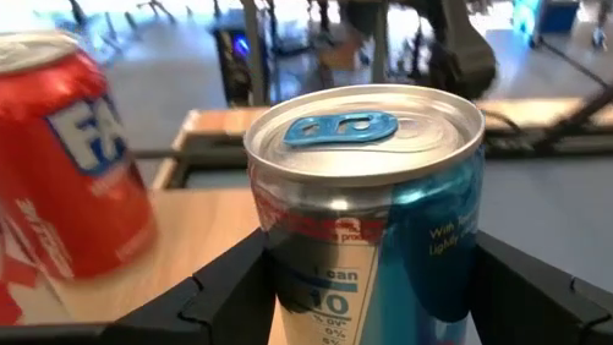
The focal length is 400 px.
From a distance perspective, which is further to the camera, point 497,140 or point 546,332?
point 497,140

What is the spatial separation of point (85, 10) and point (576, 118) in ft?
12.533

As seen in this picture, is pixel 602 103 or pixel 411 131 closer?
pixel 411 131

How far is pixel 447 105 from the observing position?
0.300ft

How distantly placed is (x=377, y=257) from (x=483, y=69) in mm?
477

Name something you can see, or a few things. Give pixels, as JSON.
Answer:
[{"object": "red can", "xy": [48, 163]}]

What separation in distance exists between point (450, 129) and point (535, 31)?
3.794m

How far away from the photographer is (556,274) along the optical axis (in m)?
0.072

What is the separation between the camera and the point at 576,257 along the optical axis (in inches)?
16.93

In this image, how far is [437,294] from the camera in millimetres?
80

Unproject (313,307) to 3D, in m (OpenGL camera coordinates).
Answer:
(0.002, -0.028, -0.083)

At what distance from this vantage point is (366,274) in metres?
0.075

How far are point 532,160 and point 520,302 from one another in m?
0.607

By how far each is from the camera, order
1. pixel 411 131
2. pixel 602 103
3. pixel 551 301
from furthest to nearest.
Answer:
pixel 602 103
pixel 411 131
pixel 551 301

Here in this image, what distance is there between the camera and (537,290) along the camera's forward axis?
0.219ft

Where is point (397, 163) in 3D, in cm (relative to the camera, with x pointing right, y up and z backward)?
(1.7, 0.2, -7.2)

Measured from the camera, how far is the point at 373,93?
103mm

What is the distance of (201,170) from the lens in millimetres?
563
